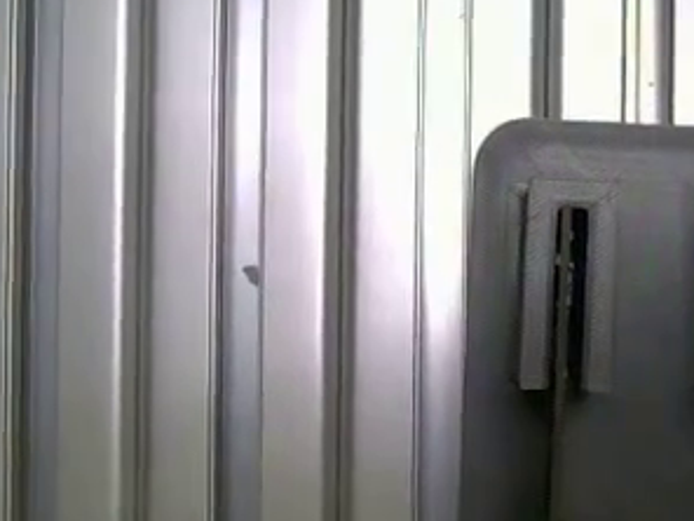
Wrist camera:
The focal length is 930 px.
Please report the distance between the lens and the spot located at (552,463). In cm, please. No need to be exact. Around 16 centimetres.
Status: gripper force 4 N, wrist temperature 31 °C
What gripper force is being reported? 4 N
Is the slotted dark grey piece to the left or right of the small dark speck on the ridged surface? Right
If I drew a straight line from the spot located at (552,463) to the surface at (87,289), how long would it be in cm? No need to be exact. Around 10 centimetres.
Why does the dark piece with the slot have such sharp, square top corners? Its visible top corner is actually rounded.
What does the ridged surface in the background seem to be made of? Shiny metal
